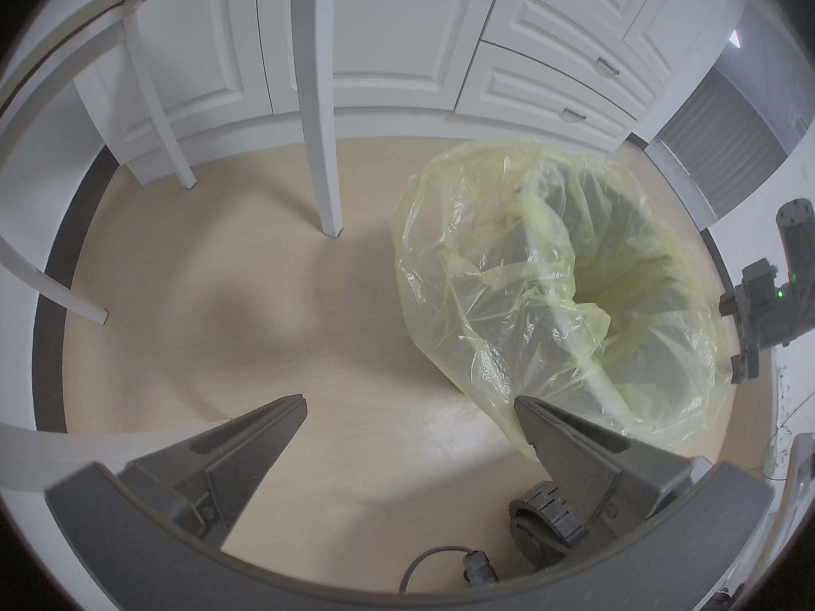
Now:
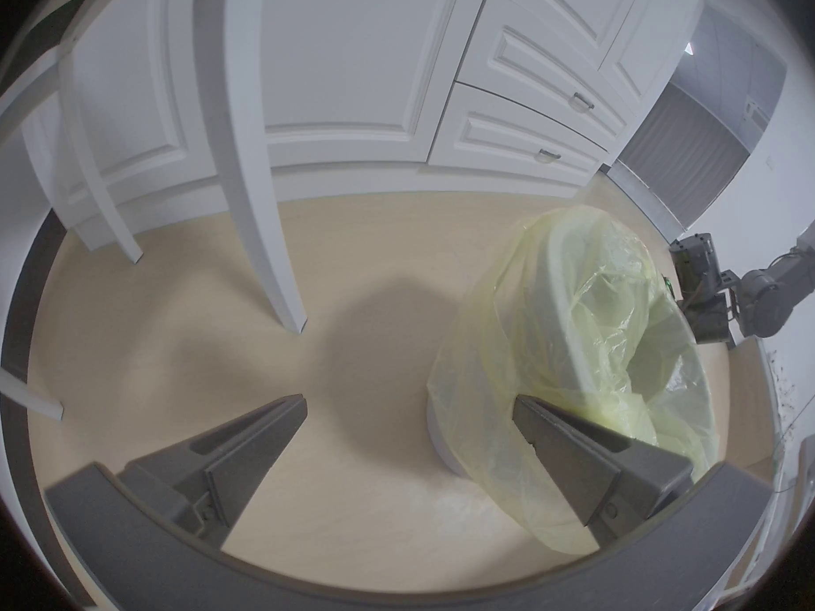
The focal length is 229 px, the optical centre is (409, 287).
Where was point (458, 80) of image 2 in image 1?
[482, 39]
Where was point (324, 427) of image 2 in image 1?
[349, 310]
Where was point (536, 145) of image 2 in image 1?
[560, 104]
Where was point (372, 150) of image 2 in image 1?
[405, 97]
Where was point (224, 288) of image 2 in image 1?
[273, 205]
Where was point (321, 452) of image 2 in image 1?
[344, 330]
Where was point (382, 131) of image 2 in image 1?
[413, 81]
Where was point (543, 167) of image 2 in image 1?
[568, 126]
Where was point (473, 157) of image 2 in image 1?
[498, 110]
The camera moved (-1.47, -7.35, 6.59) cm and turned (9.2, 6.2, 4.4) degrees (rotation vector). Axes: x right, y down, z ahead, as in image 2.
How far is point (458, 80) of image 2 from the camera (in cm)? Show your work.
Same point in image 1: (482, 39)
Lens distortion: too large to triangulate
Depth ≈ 32.0 cm
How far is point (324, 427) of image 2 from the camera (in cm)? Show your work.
Same point in image 1: (349, 310)
Lens distortion: too large to triangulate
Depth ≈ 23.4 cm
